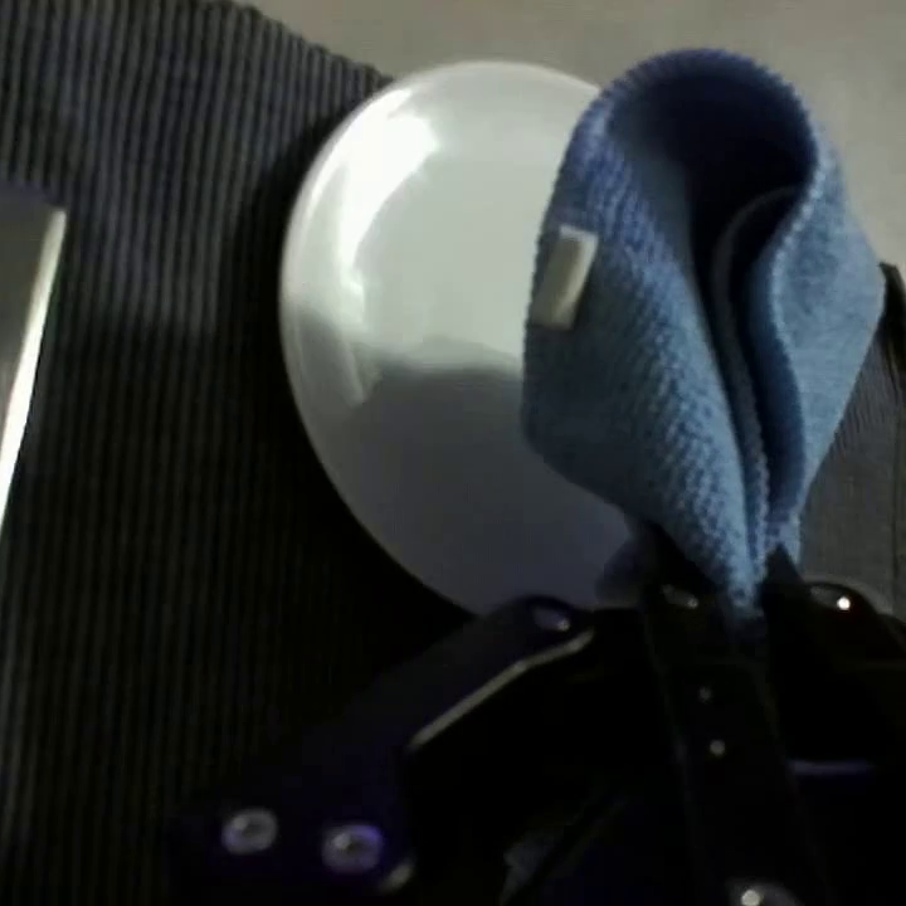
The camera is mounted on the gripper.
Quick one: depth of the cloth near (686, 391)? 13.3 cm, roughly.
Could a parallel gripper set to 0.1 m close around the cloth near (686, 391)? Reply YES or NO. YES
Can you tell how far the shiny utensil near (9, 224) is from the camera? Maybe 16.3 cm.
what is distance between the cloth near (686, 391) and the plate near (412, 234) They're about 9.4 cm apart.
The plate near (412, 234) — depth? About 20.2 cm from the camera.
